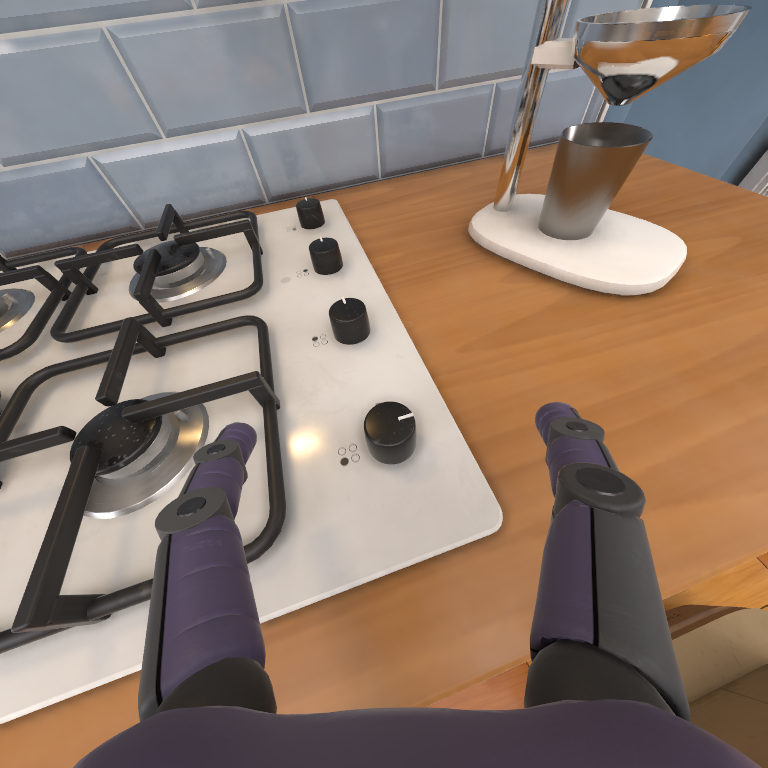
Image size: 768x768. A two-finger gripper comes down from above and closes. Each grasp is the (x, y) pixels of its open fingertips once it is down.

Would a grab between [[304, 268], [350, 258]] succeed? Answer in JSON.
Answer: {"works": true}

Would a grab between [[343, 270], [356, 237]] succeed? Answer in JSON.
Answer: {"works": false, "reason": "slips"}

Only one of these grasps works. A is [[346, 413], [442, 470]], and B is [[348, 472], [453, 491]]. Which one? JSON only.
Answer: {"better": "A", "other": "slips"}

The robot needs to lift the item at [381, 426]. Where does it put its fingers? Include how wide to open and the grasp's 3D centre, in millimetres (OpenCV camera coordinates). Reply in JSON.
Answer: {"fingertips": [[352, 443], [430, 433]], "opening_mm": 55, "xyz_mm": [5, 38, 197]}

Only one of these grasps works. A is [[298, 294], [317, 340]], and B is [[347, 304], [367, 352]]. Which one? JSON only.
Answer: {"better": "B", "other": "misses"}

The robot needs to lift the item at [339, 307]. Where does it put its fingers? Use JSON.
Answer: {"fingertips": [[322, 334], [379, 322]]}

